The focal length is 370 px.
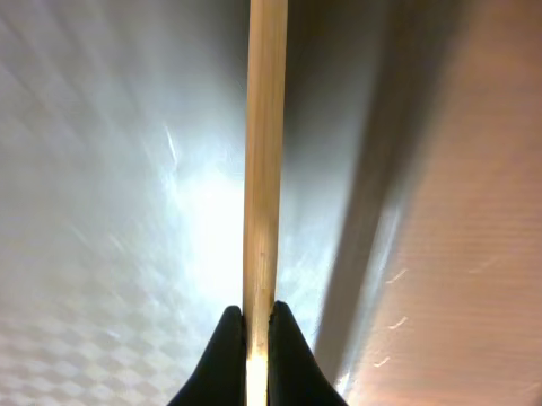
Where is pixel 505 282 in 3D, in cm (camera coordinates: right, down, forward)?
(9.3, 3.2, 15.2)

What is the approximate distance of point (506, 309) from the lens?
6.23 inches

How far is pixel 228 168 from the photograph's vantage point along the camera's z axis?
132mm

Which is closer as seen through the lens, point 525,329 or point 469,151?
point 469,151

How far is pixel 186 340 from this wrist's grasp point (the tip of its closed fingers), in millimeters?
96

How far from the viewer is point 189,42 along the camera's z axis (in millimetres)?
112

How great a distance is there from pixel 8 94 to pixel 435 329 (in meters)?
0.20

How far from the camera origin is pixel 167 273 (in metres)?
0.16

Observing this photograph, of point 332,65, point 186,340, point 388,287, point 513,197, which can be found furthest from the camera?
point 186,340

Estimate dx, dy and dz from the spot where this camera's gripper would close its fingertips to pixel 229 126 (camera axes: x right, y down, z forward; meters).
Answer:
(-0.008, -0.060, 0.030)

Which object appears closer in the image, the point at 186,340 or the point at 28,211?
the point at 28,211

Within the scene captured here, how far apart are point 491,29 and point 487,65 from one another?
10mm

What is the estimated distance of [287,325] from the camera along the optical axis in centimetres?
7.9

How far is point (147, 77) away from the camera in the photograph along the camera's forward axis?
0.385ft

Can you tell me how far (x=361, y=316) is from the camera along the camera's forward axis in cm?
16.4

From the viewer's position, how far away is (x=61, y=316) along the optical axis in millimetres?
175

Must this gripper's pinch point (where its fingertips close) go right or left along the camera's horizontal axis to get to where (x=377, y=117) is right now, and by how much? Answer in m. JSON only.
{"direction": "right", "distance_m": 0.041}

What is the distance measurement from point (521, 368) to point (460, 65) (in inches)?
5.68

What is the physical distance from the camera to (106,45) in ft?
0.37

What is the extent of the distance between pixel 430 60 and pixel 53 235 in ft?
0.52

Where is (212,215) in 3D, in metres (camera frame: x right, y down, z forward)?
(-0.023, 0.005, 0.142)

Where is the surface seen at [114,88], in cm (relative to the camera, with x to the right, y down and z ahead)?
(-5.3, -3.9, 12.0)

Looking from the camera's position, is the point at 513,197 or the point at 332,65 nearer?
the point at 332,65

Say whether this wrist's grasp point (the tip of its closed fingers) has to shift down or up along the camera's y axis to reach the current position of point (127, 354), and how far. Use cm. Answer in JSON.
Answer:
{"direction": "down", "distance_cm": 4.5}

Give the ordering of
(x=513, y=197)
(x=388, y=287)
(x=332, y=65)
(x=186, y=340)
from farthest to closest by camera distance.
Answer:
(x=186, y=340) → (x=388, y=287) → (x=513, y=197) → (x=332, y=65)

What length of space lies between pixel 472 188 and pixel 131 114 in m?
0.12

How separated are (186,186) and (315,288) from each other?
0.225ft
